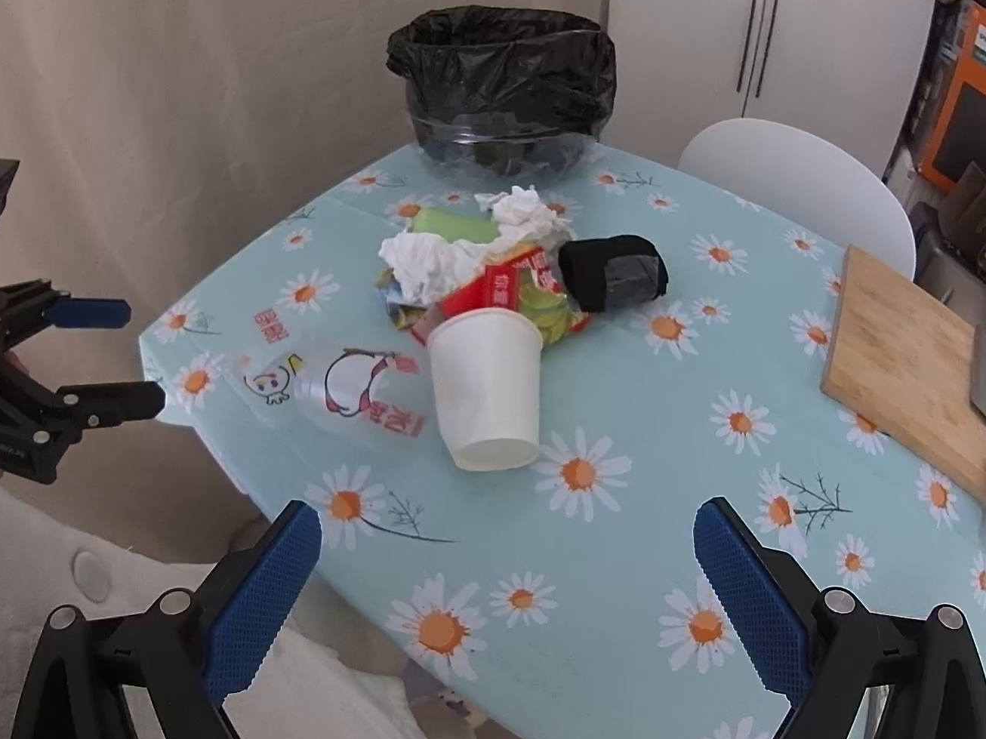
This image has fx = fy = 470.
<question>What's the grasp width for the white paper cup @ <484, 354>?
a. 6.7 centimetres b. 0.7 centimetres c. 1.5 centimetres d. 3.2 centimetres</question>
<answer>a</answer>
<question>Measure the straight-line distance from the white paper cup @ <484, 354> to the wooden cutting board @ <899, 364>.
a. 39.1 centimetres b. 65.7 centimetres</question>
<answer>a</answer>
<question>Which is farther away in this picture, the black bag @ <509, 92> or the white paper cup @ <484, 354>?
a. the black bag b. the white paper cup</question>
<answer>a</answer>
